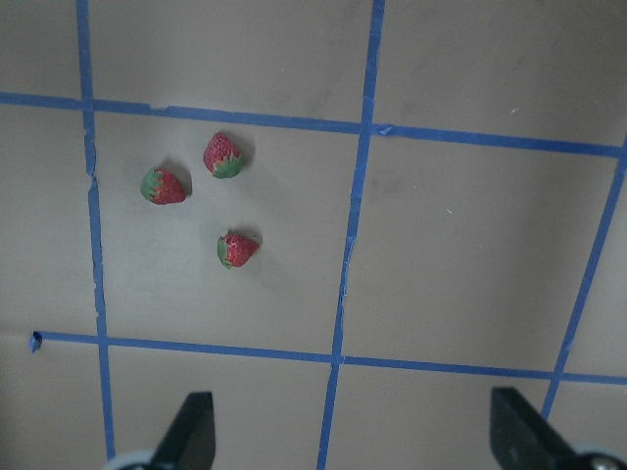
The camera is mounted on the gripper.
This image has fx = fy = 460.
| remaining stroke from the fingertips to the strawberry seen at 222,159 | 23.1 centimeters |
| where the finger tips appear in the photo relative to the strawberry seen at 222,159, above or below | below |
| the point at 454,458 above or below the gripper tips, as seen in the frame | below |
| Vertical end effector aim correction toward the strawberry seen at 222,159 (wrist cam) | up |
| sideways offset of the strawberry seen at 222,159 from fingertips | 9.1 centimeters to the left |
